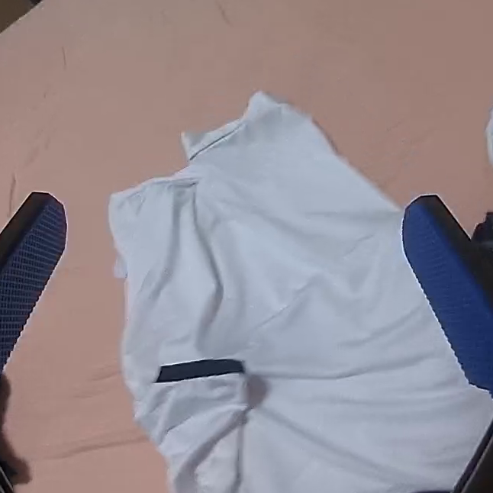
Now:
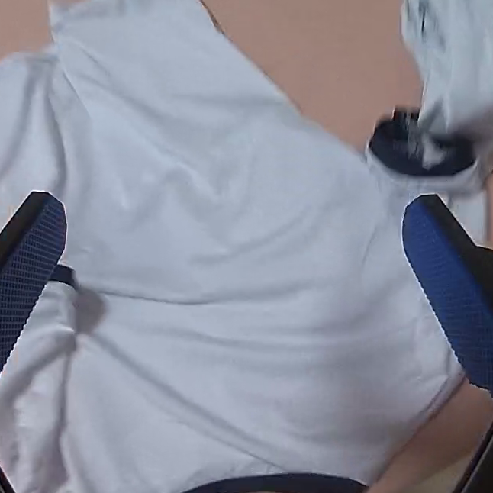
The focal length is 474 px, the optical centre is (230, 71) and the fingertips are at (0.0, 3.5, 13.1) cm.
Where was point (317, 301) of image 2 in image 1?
[439, 365]
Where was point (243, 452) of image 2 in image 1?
[384, 481]
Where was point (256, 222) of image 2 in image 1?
[387, 311]
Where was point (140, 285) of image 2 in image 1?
[297, 367]
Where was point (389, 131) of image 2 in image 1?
[483, 232]
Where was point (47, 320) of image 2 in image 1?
[224, 401]
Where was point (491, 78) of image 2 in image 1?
out of view
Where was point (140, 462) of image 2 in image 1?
out of view
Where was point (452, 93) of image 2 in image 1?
out of view
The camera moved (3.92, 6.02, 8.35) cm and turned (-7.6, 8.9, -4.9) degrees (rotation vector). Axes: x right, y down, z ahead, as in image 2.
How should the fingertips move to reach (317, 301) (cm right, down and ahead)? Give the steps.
Same point in image 1: (439, 365)
Lens distortion: too large to triangulate
Estimated depth ~ 23.0 cm
Right of the camera ~ 4.7 cm
Down from the camera ~ 12.4 cm
From the fingertips = (right, down, depth) - fingertips = (4.7, 12.4, 23.0) - (0.0, 3.5, 13.1) = (4.7, 8.9, 9.9) cm
Between the fingers? no
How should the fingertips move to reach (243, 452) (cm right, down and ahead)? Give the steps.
Same point in image 1: (384, 481)
Lens distortion: too large to triangulate
Estimated depth ~ 19.4 cm
Right of the camera ~ 0.7 cm
Down from the camera ~ 20.6 cm
From the fingertips = (right, down, depth) - fingertips = (0.7, 20.6, 19.4) - (0.0, 3.5, 13.1) = (0.7, 17.1, 6.3) cm
Between the fingers? no
